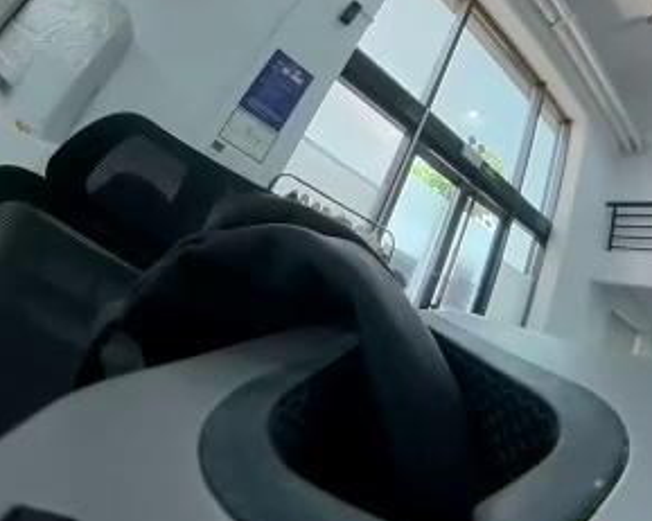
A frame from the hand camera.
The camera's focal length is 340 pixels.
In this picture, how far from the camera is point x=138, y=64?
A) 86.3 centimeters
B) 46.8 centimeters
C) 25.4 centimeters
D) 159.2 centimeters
D
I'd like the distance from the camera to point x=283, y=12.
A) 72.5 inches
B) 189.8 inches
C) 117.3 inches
A
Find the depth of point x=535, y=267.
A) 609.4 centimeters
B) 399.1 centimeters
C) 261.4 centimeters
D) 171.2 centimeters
B
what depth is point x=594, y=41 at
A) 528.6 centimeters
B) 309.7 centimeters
B
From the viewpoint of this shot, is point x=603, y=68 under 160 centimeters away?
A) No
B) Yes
A
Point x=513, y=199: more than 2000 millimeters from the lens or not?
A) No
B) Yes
B
